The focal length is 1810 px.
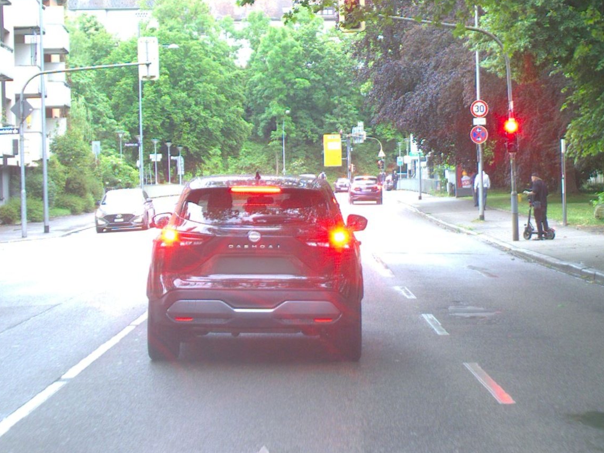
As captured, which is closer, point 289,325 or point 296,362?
point 289,325

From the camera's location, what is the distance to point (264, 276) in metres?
14.6

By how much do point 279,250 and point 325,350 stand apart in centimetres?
88

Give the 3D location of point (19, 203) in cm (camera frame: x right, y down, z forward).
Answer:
(-1094, -88, 7033)

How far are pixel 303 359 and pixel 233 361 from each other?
0.65m

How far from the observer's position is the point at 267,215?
14.7 meters

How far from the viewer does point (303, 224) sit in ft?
47.9

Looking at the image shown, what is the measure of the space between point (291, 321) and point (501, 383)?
177 cm

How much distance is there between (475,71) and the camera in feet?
251

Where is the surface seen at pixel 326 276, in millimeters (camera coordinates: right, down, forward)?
(194, 401, 14566)

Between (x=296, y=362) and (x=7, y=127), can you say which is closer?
(x=296, y=362)

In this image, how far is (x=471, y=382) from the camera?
14.3m

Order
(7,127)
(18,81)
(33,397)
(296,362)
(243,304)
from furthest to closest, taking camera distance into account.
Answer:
(18,81)
(7,127)
(296,362)
(243,304)
(33,397)

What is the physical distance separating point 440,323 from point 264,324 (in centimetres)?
560

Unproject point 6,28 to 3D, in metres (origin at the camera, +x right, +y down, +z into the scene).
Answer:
(-10.86, -7.21, 66.75)

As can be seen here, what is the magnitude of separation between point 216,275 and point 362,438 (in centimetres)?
380

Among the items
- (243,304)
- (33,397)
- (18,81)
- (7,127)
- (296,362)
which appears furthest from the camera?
(18,81)

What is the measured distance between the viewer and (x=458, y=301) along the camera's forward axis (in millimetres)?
23635

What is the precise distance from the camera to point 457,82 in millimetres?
76615

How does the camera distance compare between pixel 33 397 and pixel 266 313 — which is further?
pixel 266 313

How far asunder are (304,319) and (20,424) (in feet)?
11.9

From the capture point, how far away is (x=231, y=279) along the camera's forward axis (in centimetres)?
1457

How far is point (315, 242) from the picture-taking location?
14.6m
